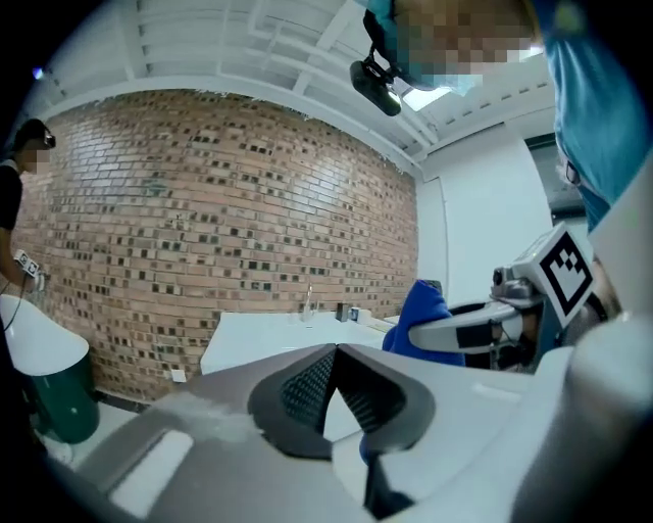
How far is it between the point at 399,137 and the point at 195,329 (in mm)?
2841

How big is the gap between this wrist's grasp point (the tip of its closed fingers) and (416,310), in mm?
77

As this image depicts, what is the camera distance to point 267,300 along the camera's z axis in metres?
0.902

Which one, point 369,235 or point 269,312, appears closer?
point 269,312

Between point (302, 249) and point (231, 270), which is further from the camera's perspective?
point (302, 249)

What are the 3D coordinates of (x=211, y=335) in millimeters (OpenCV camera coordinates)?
(-707, 414, 723)

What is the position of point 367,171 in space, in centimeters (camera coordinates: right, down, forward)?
(35.2, -92.5, 135.3)

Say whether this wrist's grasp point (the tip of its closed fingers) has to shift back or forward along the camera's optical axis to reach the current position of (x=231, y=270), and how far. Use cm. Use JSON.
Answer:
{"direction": "forward", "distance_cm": 69.2}

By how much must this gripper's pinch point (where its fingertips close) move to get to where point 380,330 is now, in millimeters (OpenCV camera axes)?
(289, 350, 777)

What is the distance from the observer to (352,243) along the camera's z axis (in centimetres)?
122.4

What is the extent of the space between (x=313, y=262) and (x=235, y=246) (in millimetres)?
514

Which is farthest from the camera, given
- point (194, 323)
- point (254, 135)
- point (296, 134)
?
point (296, 134)

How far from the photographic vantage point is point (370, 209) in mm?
1341

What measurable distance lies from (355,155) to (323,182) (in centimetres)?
52.9

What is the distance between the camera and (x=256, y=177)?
2.857 feet

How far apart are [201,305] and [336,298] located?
0.888 meters

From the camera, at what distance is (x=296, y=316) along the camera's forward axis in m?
0.965

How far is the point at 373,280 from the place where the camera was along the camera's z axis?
1331 millimetres

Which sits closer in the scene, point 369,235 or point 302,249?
point 302,249

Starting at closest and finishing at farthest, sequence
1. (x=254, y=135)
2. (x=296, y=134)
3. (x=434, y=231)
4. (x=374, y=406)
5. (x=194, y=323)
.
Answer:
(x=374, y=406) → (x=194, y=323) → (x=254, y=135) → (x=296, y=134) → (x=434, y=231)

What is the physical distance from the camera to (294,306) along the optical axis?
0.983 meters

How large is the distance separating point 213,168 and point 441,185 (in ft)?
7.222

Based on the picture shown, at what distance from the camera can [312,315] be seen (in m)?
0.987

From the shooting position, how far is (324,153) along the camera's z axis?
112.4 cm

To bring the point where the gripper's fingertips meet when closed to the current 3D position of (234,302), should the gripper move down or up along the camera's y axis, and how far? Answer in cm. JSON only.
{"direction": "down", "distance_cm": 16.8}

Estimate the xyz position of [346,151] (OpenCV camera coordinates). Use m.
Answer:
(0.134, -1.055, 1.236)

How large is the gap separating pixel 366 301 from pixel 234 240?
3.600ft
